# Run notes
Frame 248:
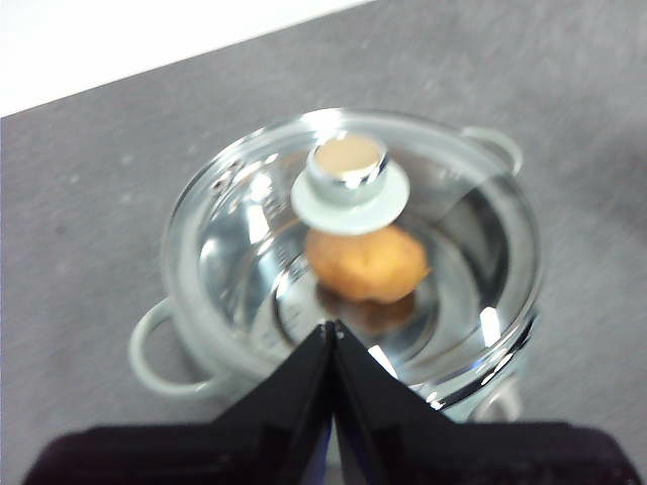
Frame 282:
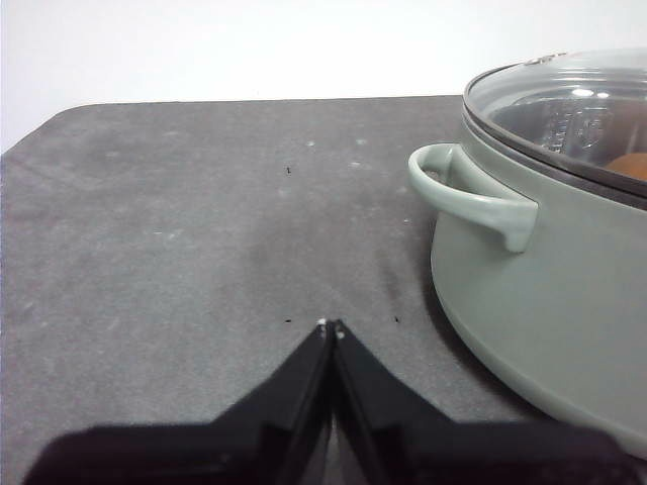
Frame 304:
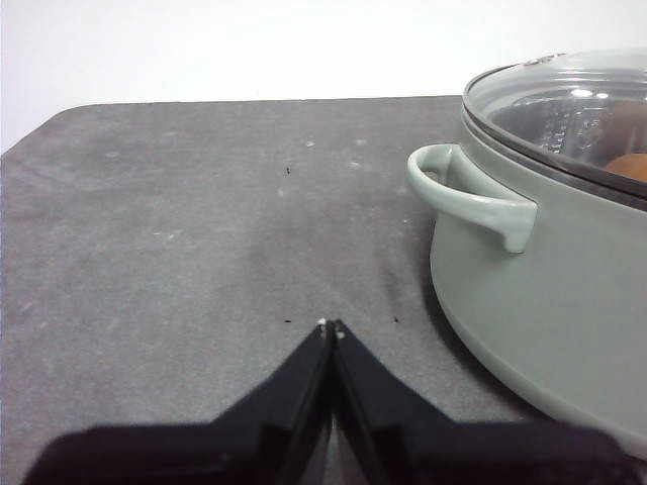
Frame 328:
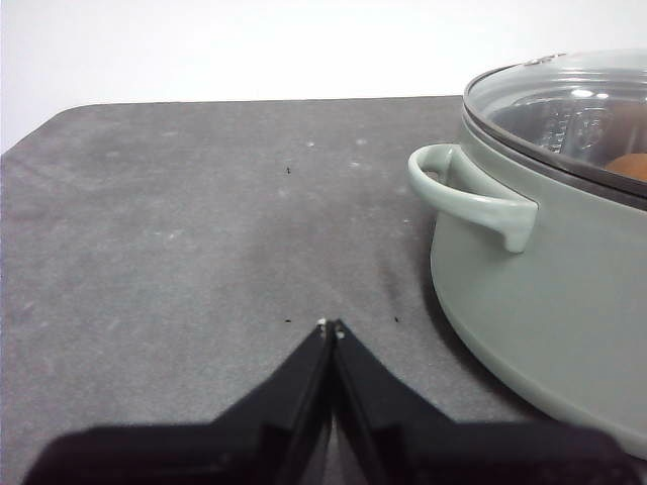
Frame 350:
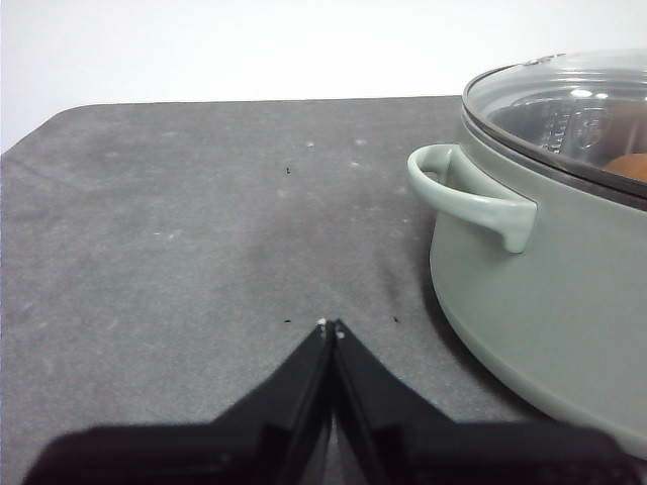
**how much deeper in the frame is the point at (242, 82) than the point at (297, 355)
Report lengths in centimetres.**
64.9

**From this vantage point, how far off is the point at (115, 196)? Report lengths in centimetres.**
48.0

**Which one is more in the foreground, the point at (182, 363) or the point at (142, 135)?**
point at (182, 363)

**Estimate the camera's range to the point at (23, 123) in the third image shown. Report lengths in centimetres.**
75.4

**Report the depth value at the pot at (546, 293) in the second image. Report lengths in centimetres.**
20.5

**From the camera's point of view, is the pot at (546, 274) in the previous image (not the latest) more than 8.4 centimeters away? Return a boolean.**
True

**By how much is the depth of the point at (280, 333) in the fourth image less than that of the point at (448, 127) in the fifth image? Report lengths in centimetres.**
32.6

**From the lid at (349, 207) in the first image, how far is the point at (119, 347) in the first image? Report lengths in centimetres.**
28.9

